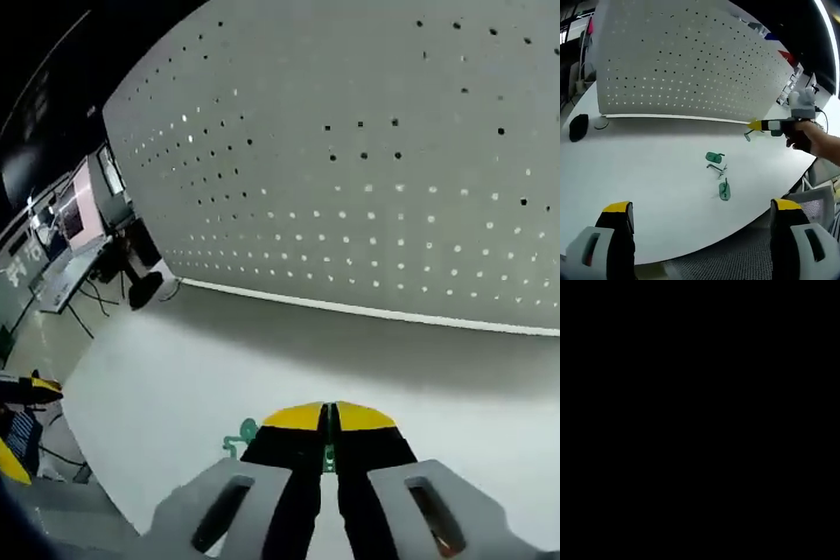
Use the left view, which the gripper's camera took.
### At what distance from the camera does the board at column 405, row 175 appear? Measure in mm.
155 millimeters

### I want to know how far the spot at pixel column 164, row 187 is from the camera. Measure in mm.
304 millimeters

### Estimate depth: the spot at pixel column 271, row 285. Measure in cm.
32.9 centimeters

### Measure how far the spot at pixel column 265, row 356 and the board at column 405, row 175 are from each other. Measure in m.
0.233 meters

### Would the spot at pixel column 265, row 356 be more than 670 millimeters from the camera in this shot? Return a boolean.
false

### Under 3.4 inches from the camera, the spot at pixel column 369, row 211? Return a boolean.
false

